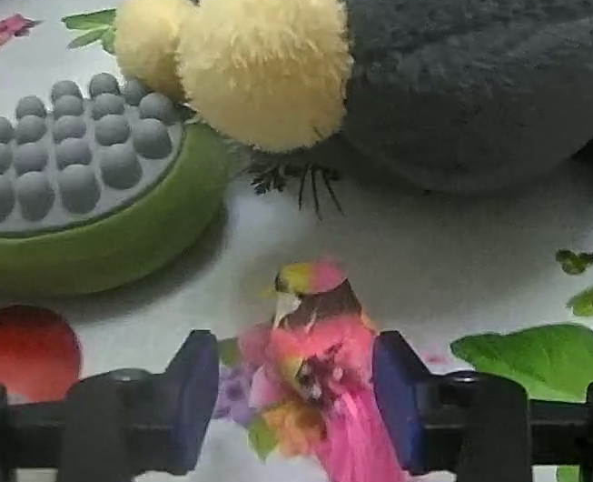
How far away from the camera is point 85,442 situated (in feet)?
0.25

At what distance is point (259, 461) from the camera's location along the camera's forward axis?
0.18 m

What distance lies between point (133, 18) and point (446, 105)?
5.40 inches

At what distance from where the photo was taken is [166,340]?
8.75 inches

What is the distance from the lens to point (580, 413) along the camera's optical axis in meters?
0.09

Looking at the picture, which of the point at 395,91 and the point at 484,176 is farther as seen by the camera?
the point at 484,176

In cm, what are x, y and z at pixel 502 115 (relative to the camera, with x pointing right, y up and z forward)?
(5.5, 3.3, 17.2)

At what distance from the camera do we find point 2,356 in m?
0.22

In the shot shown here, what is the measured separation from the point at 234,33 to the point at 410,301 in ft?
0.35

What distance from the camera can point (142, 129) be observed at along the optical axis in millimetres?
226

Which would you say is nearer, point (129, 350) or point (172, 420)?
point (172, 420)

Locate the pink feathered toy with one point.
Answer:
[339, 378]

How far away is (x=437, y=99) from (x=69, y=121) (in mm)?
138

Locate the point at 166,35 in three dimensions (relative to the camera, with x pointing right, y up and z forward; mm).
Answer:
(-47, 74, 233)

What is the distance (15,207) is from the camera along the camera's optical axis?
0.22 metres

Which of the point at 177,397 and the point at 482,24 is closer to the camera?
the point at 177,397

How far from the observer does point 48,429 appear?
0.294 feet

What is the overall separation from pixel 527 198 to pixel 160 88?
5.71 inches
